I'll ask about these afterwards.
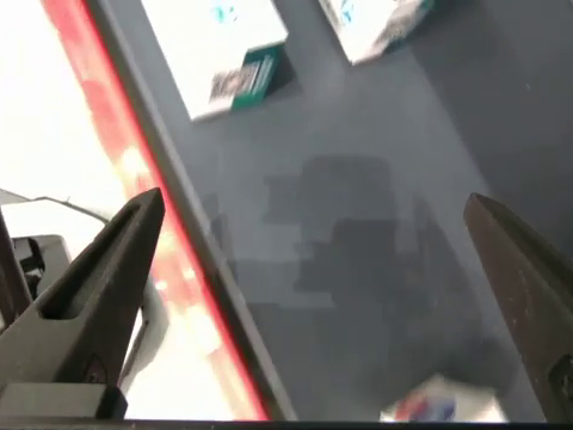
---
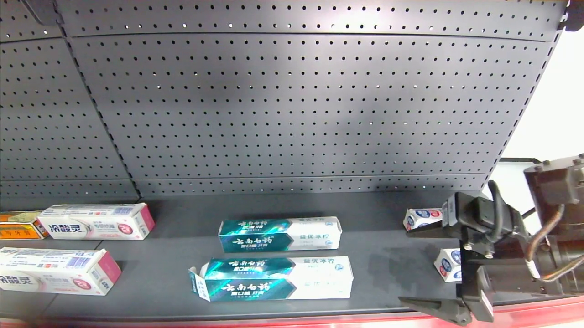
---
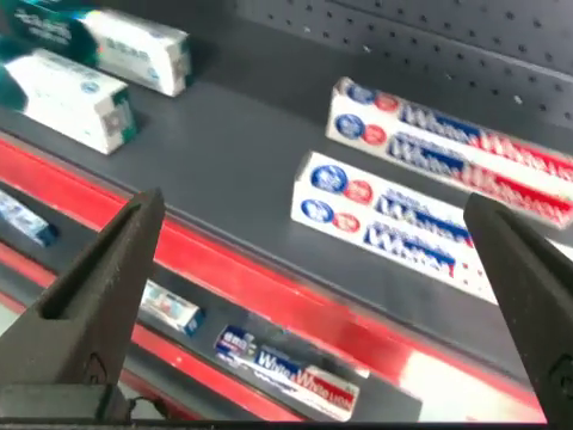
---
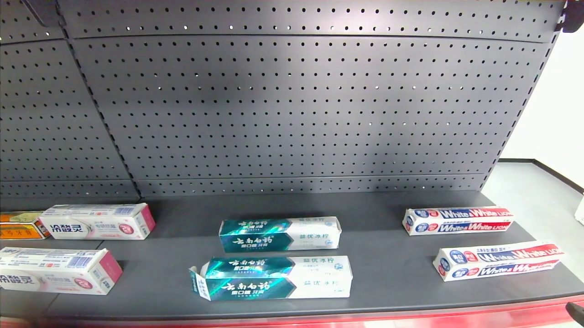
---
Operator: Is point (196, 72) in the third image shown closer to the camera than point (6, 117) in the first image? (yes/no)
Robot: yes
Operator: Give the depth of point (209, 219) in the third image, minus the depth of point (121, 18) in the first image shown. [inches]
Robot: 3.8
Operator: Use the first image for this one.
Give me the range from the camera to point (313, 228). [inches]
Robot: 7.9
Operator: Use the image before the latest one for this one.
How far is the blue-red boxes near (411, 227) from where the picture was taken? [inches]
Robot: 10.1
